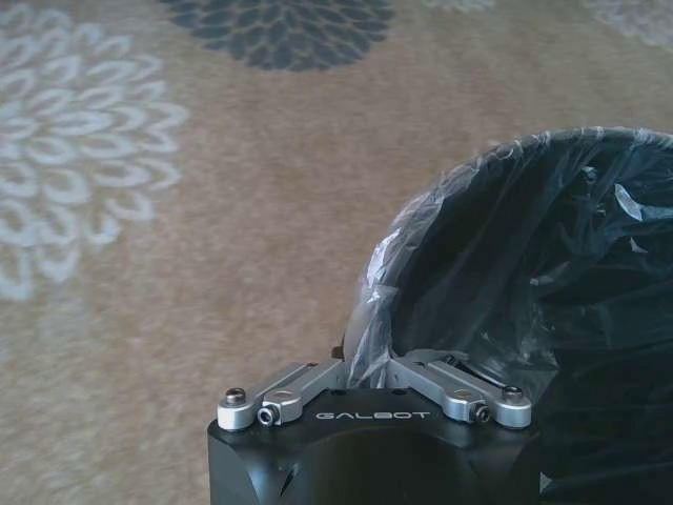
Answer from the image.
Of the spot at pixel (223, 358) and the spot at pixel (481, 199), the camera is farther from the spot at pixel (223, 358).
The spot at pixel (270, 149) sits 20.5 inches from the camera.
Of the spot at pixel (61, 451) and the spot at pixel (19, 186), the shallower in depth is the spot at pixel (61, 451).
From where the picture was taken, the spot at pixel (302, 112) is about 22.0 inches away.
Measured from the camera, the spot at pixel (639, 95) is 28.1 inches away.
The vector from the spot at pixel (270, 149) to the spot at pixel (639, 95) has a length of 25.8 inches.
